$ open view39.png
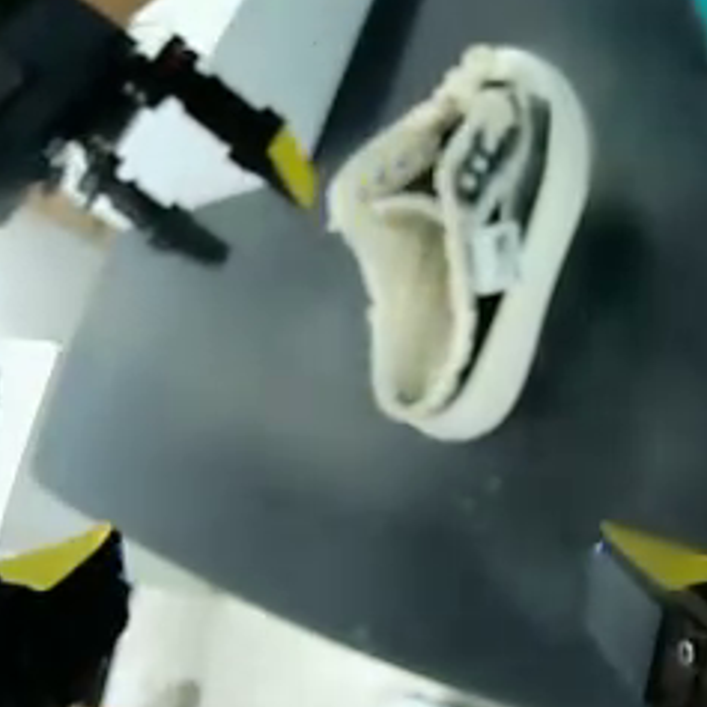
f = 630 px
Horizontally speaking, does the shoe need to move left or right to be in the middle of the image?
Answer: left
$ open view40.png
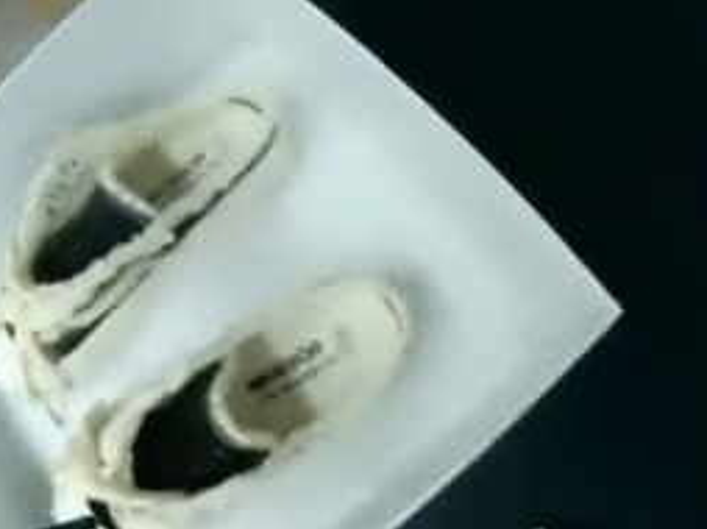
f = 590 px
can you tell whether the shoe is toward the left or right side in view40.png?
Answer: left
